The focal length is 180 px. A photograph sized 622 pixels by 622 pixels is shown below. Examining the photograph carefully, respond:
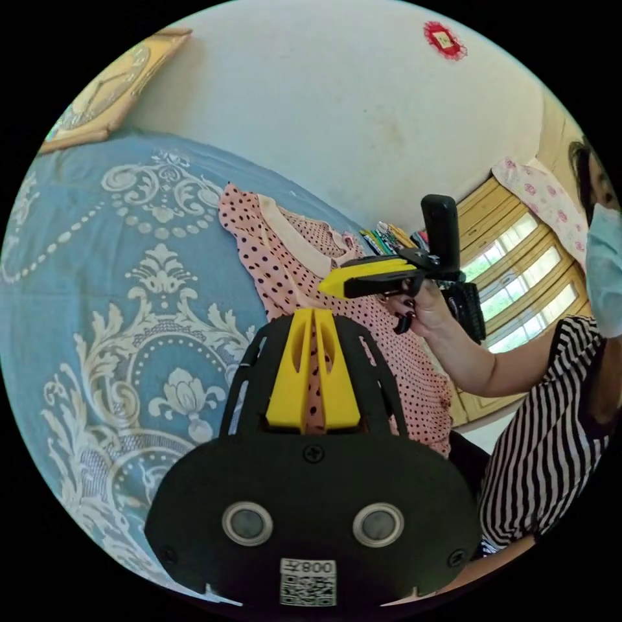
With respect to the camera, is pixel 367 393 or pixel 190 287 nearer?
pixel 367 393

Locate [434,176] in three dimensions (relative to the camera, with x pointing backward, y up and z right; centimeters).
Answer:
(-79.2, 87.4, 76.3)

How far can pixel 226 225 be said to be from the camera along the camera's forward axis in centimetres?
22.3

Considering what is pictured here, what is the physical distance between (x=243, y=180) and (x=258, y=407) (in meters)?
0.469

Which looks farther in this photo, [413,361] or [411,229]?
[411,229]

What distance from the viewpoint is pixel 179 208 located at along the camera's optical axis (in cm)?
18.3

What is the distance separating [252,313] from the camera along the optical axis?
0.194m

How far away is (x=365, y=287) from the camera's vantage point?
0.576 feet

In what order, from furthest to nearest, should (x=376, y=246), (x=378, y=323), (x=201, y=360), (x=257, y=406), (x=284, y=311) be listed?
(x=376, y=246) > (x=378, y=323) > (x=284, y=311) > (x=201, y=360) > (x=257, y=406)

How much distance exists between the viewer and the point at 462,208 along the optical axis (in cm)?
110.0

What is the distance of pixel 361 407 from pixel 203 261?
0.209 metres

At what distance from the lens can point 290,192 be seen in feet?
1.587

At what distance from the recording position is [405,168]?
0.700 meters

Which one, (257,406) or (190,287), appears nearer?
(257,406)

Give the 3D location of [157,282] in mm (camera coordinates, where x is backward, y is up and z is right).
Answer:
(-131, 31, -147)

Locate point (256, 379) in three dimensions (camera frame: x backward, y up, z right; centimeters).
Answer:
(-7.5, -2.8, -2.5)

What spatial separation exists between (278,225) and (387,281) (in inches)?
9.45

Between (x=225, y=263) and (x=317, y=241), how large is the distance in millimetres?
260

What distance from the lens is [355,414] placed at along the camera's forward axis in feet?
0.204

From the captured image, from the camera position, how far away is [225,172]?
303 millimetres

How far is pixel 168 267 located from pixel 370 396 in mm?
204

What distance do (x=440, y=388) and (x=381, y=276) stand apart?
18.14 inches

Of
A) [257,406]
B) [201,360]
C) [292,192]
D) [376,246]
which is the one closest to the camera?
[257,406]
